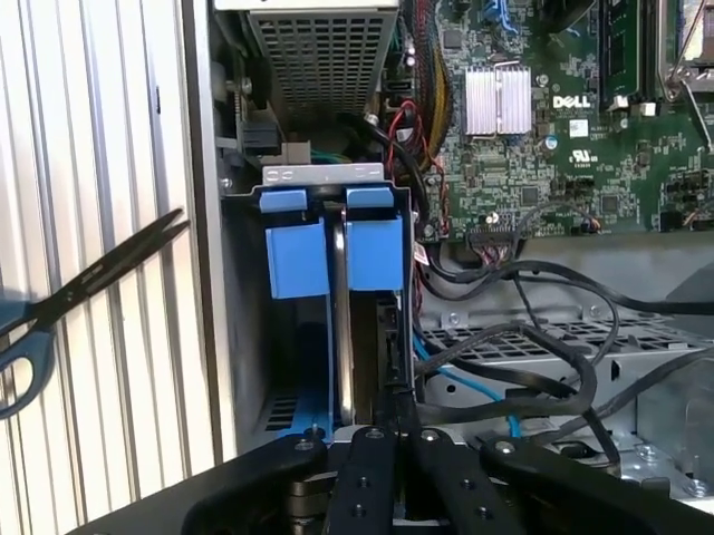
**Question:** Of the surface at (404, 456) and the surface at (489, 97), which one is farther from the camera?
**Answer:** The surface at (489, 97)

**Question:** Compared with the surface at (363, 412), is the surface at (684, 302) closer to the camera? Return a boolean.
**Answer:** False

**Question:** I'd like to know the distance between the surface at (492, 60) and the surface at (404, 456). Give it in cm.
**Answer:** 27.5 cm

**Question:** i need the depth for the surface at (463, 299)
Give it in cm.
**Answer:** 31.5 cm

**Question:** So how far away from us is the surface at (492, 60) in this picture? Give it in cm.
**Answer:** 29.3 cm

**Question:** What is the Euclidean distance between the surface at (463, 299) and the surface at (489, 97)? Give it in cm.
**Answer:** 13.7 cm

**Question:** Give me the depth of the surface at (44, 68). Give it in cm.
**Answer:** 29.4 cm

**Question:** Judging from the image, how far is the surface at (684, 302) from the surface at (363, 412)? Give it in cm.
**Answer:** 22.3 cm

